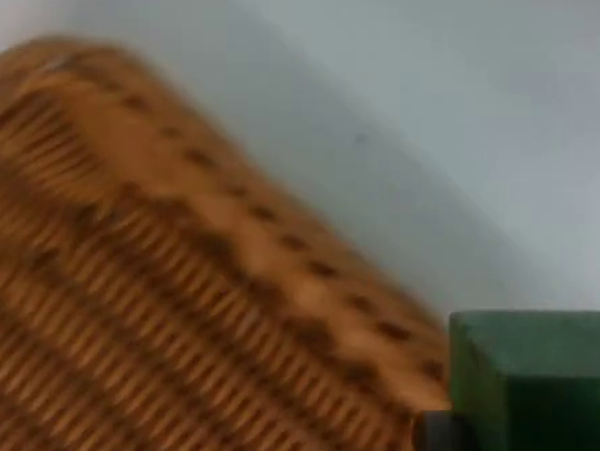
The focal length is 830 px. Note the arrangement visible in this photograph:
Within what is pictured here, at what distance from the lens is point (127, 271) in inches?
11.18

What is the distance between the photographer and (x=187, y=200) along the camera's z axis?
10.86 inches

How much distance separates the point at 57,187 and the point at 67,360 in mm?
61

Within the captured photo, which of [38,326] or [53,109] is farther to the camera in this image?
[38,326]

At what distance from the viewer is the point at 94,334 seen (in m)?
0.286

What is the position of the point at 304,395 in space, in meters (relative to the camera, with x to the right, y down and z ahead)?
(0.001, 0.056, 0.274)

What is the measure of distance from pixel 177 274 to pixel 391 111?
9.1 cm

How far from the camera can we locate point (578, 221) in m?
0.272

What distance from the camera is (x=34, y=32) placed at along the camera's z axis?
303 mm

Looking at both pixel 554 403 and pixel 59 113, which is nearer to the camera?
pixel 554 403

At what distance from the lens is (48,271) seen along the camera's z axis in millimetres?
288

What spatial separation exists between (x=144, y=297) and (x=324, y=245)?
0.296ft

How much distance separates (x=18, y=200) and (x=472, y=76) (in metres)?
0.152

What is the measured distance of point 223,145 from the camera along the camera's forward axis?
22.4 centimetres

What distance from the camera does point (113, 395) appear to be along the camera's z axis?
0.285 m

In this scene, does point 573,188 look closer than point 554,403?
No

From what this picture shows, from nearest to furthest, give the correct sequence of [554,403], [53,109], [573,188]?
[554,403], [53,109], [573,188]

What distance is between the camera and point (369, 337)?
0.219 metres

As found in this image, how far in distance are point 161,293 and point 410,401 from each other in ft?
0.296

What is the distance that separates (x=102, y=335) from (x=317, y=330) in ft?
0.245

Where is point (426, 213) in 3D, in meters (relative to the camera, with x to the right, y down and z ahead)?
(0.043, -0.004, 0.280)

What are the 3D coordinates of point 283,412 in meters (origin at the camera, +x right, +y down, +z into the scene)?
(-0.005, 0.062, 0.275)

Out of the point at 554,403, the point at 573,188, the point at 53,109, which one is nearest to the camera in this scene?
the point at 554,403
